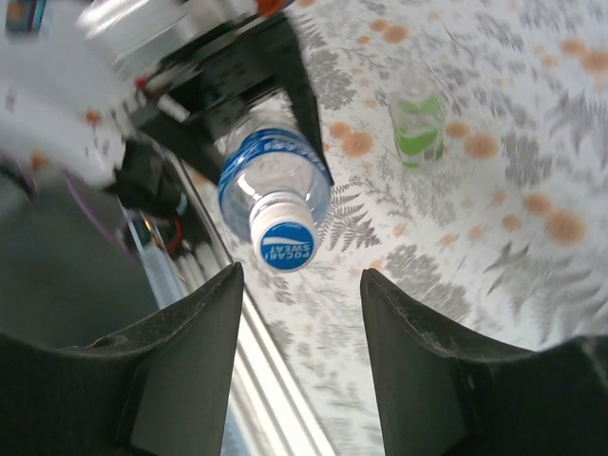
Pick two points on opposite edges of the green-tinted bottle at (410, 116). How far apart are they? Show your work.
Real size ≈ 5.8 cm
Endpoints: (391, 119), (443, 113)
Apparent size = sqrt((443 - 391)^2 + (119 - 113)^2) = 52 px
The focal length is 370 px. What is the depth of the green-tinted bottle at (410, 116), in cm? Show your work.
Depth = focal length * real size / apparent size = 370 * 5.8 / 52 = 41.3 cm
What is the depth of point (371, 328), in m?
0.126
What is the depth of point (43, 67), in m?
0.661
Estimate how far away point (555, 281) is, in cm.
42.2
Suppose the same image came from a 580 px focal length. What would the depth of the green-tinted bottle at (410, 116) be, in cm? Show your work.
Depth = focal length * real size / apparent size = 580 * 5.8 / 52 = 64.7 cm
